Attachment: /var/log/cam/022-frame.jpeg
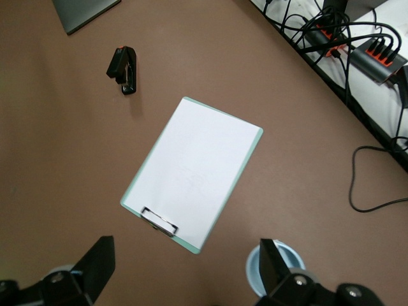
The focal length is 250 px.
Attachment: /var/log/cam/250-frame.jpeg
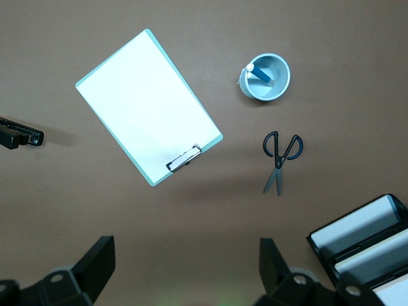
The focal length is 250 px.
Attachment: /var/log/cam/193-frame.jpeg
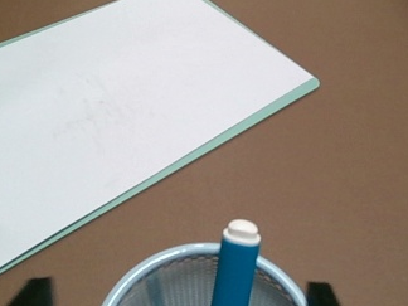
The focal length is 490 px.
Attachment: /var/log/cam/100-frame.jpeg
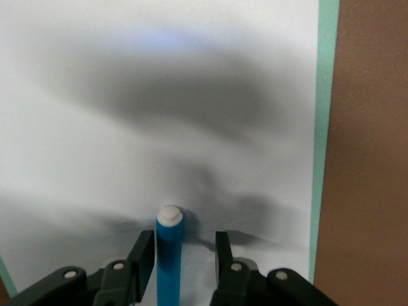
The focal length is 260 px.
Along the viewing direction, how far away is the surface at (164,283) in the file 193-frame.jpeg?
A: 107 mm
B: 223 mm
B
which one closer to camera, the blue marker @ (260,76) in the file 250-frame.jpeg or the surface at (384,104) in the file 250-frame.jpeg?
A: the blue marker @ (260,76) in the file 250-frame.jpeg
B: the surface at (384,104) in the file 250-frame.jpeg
A
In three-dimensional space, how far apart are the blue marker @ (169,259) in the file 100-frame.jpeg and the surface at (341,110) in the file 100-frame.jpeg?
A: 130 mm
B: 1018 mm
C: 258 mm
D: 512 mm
A
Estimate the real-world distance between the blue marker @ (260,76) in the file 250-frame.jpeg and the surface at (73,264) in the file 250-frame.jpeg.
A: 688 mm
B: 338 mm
A
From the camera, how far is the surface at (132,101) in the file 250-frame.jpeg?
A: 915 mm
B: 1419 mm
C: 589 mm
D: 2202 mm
C
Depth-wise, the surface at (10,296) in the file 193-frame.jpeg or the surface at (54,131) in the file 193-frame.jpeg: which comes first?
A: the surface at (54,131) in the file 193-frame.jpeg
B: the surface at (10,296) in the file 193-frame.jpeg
B
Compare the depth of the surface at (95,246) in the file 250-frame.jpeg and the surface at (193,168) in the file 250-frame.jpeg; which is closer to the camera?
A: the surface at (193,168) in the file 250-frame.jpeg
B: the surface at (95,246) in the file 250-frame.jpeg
B
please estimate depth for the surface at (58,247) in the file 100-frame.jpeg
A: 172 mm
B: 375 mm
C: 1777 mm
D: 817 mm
A
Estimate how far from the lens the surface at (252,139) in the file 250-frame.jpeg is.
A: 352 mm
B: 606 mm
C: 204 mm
B
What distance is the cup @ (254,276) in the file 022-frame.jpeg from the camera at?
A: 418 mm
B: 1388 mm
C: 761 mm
A
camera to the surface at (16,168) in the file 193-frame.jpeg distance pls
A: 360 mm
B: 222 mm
A
